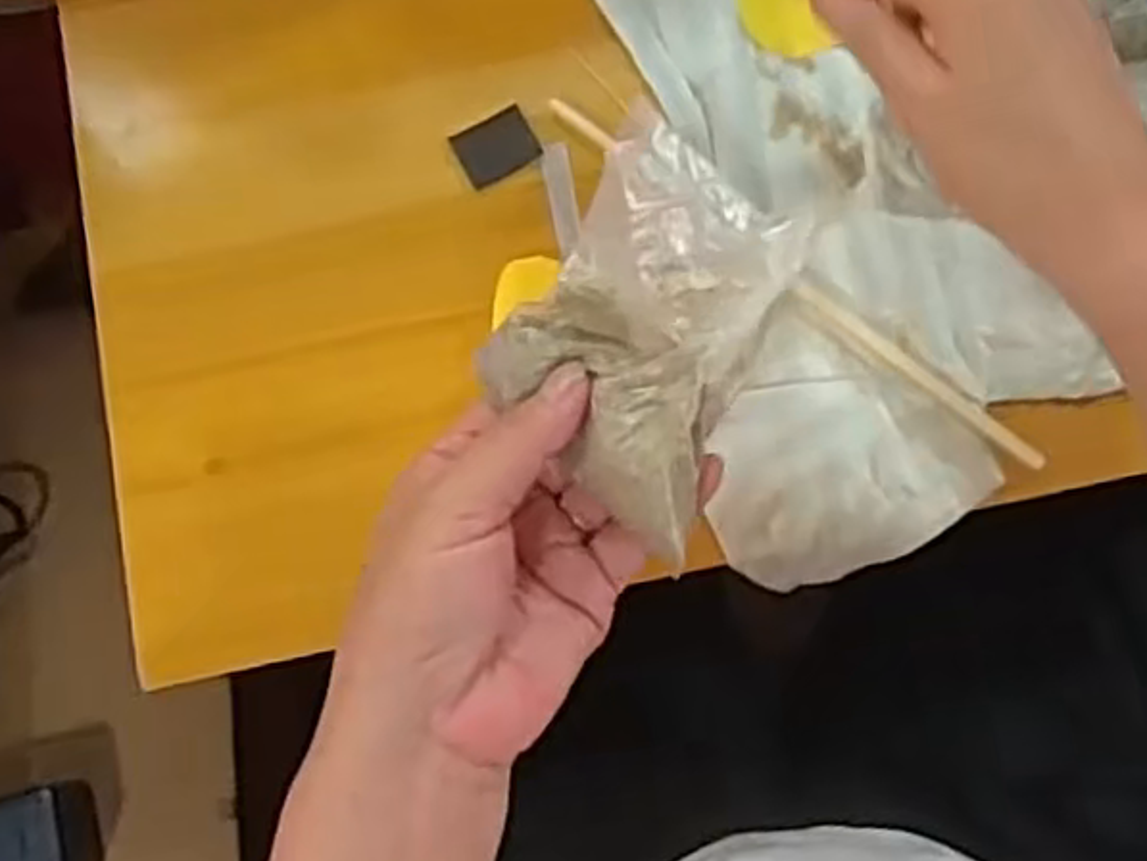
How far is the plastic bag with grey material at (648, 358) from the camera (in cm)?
36.7
